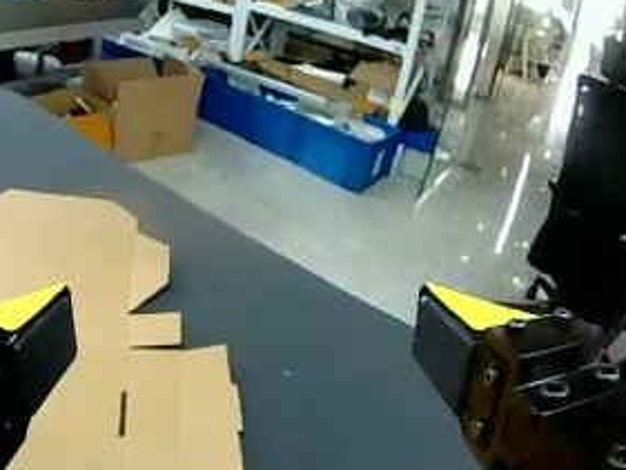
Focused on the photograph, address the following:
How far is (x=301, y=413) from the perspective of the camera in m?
0.366

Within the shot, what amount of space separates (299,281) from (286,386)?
144 millimetres

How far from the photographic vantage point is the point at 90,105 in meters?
1.861

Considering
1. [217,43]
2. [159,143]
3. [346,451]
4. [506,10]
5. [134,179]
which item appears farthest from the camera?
[506,10]

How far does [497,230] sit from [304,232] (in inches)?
40.41

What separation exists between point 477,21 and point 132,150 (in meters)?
1.902

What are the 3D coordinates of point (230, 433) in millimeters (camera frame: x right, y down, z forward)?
(-57, 154, 334)

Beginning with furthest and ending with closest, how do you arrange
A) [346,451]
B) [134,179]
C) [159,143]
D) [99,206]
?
[159,143] > [134,179] > [99,206] > [346,451]

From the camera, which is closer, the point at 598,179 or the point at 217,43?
the point at 598,179

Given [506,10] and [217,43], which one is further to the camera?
[506,10]

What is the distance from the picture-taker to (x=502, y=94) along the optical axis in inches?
163.82

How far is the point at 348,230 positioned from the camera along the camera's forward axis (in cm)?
199.3

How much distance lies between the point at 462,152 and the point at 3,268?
9.978 ft

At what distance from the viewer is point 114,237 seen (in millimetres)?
489

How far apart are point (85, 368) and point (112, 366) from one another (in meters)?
0.022

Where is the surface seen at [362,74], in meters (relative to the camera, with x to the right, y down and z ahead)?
(0.294, -0.904, 2.571)

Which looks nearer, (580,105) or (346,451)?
(346,451)

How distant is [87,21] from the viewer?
1.938m

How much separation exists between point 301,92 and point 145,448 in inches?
94.12

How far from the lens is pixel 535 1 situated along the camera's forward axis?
3.424m

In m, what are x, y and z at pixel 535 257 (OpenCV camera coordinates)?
(0.713, 0.101, 1.393)

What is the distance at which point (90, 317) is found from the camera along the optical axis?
388mm

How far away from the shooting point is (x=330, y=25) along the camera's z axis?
241.4cm
